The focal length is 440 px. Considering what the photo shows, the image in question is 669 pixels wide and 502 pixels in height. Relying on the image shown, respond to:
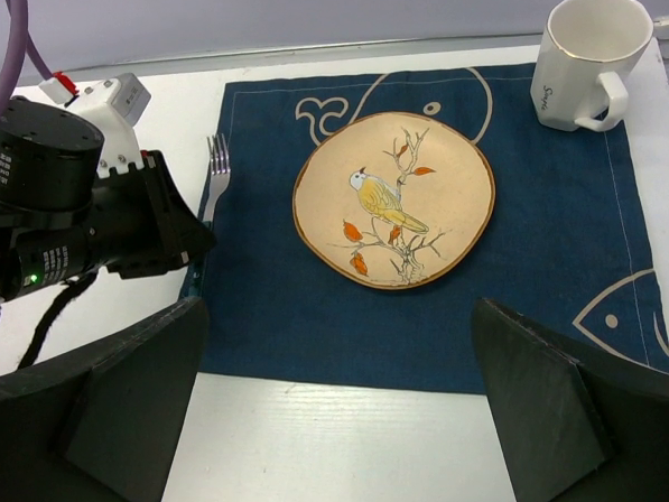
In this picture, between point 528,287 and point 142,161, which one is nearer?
point 142,161

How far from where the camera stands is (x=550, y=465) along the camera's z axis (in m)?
0.092

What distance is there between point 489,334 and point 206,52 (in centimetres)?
61.5

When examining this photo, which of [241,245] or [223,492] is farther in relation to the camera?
[241,245]

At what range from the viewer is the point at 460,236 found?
1.385 feet

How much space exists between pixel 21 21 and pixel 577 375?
0.276 m

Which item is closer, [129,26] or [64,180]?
[64,180]

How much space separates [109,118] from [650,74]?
0.538m

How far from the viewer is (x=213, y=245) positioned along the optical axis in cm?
43.9

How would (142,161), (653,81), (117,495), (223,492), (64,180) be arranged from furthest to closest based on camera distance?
(653,81), (223,492), (142,161), (64,180), (117,495)

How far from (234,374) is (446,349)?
0.201m

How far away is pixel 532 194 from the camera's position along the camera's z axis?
439 millimetres

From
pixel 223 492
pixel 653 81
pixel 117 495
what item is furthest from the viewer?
pixel 653 81

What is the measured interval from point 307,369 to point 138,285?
21.6 centimetres

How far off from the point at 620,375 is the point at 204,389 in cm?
40.6

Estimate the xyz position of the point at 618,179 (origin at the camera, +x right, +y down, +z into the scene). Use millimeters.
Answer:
(279, -70, 428)

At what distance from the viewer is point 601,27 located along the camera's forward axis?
1.289ft

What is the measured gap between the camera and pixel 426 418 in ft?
1.254

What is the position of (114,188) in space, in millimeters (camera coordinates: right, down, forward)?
(-165, -47, 329)

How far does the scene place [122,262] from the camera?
344 millimetres

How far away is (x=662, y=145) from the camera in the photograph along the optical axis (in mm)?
437

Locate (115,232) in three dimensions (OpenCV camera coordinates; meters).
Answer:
(-0.158, -0.013, 0.317)

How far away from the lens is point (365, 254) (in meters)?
0.438
